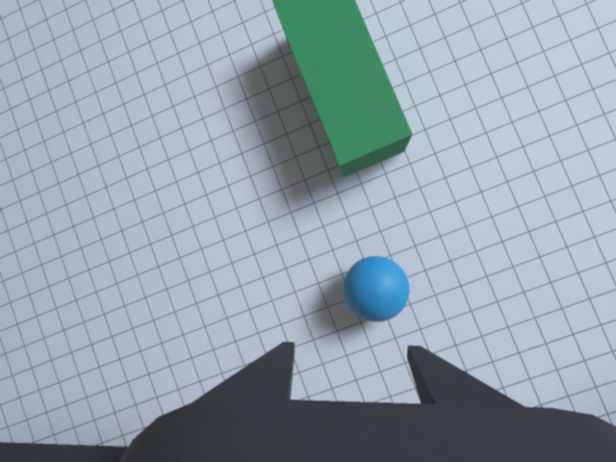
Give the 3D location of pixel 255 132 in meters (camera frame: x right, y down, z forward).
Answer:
(-0.036, -0.067, 0.278)

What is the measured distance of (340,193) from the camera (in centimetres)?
27.0

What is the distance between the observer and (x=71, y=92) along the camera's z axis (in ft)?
0.976

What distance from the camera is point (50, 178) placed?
298 mm

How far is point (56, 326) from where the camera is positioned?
0.968 feet

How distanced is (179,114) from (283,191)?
0.092 metres

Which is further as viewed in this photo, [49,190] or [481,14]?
[49,190]

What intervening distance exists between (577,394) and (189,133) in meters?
0.299

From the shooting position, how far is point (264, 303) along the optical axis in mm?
275

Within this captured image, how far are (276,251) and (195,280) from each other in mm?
60

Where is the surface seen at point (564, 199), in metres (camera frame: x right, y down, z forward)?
(0.157, -0.019, 0.251)

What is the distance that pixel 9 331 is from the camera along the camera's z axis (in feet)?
0.985

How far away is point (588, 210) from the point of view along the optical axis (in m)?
0.249

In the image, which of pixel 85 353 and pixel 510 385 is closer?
pixel 510 385

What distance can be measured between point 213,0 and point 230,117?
0.274 ft

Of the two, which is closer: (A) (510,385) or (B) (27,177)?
(A) (510,385)

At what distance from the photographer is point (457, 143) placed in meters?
0.260
